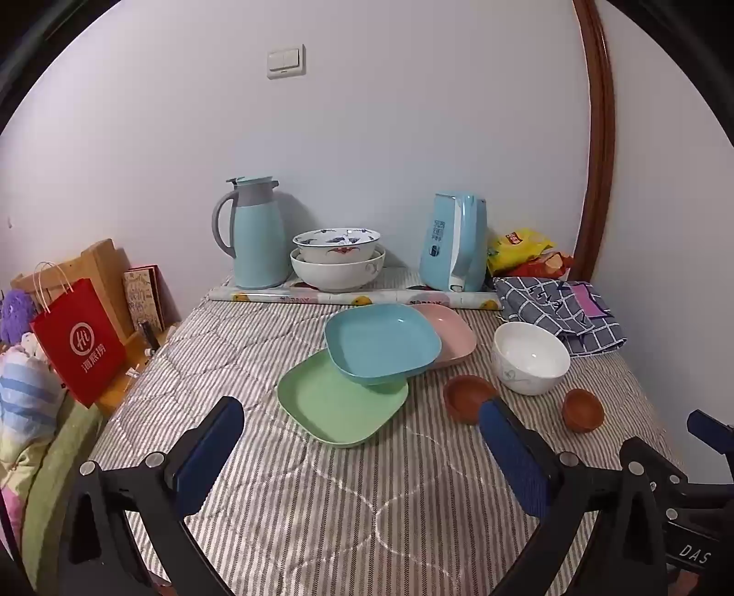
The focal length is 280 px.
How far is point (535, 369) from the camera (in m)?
0.365
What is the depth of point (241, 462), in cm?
26.4
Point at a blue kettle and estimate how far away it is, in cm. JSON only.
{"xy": [454, 251], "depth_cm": 50.1}
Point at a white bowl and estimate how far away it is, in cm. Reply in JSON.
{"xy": [531, 359], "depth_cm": 37.4}
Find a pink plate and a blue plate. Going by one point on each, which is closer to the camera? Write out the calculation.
Pink plate: at (457, 336), depth ~ 43.7 cm
Blue plate: at (375, 344), depth ~ 38.3 cm
Compare the depths: 38.3 < 43.7
Closer: blue plate
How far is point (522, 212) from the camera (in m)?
0.600
